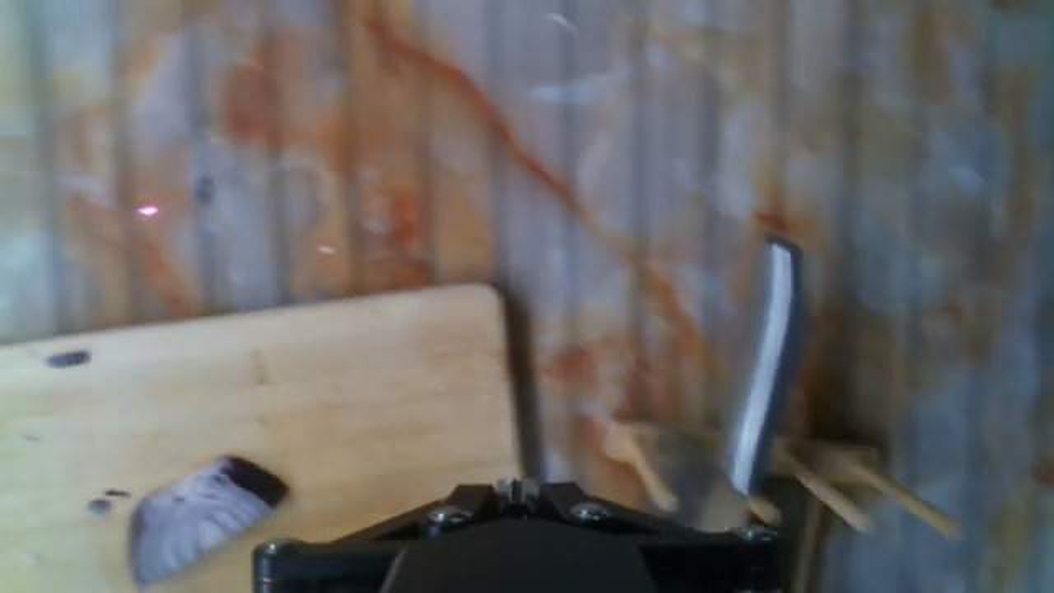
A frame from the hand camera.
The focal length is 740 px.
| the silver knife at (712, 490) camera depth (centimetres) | 43.3 |
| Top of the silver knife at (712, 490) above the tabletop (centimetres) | 9.5 |
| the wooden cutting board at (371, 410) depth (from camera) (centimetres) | 40.4 |
